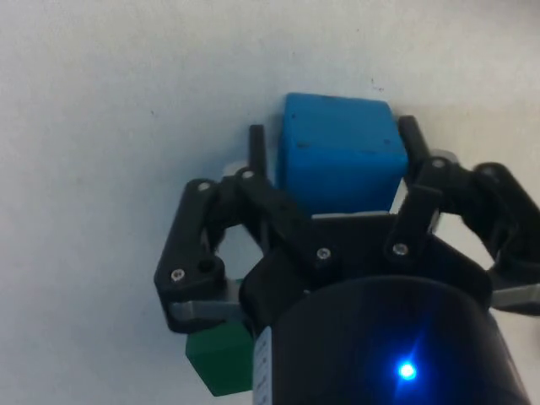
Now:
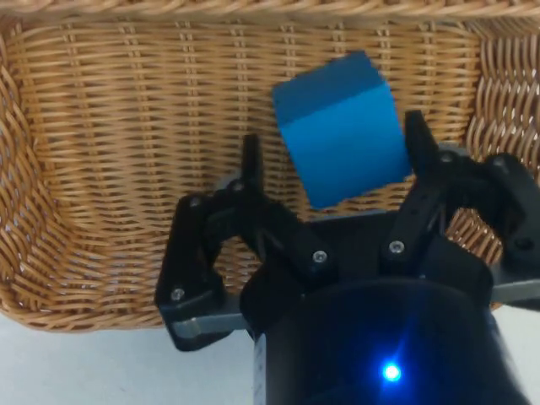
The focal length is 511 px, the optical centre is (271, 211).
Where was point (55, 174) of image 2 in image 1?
out of view
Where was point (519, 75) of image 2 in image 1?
out of view
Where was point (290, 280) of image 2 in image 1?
moved
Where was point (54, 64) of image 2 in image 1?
out of view
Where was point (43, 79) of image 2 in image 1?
out of view
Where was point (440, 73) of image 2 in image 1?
out of view
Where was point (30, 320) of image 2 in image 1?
out of view
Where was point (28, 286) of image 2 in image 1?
out of view
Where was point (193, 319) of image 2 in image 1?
moved
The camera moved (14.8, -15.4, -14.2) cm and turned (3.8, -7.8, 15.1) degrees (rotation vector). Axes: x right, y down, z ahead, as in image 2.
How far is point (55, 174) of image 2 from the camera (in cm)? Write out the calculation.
Same point in image 1: out of view, so can't triangulate
Depth ≈ 28.8 cm
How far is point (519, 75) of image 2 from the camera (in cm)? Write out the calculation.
Same point in image 1: out of view, so can't triangulate
Depth ≈ 25.3 cm
